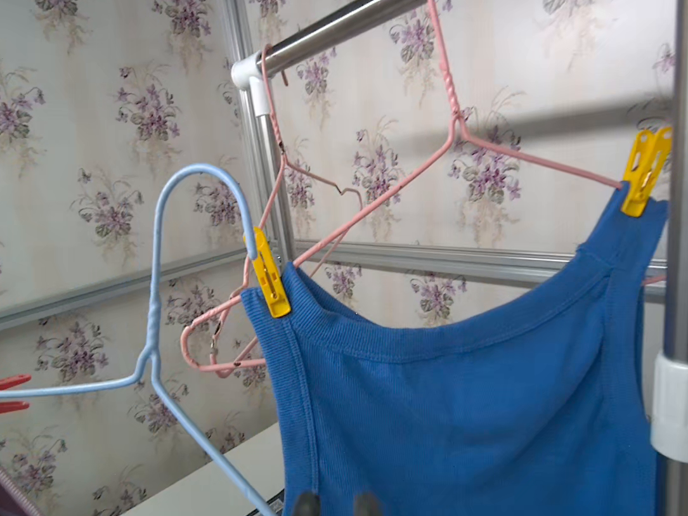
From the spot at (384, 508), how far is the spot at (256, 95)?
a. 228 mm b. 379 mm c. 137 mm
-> b.
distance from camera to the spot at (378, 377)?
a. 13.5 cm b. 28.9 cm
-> b.
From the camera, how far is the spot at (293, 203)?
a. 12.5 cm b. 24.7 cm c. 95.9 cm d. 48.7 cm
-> c.
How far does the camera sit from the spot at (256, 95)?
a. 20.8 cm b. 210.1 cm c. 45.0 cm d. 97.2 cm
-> c.
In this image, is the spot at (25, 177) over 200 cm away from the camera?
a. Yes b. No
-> b.
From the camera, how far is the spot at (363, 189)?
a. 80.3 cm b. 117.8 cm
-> a.
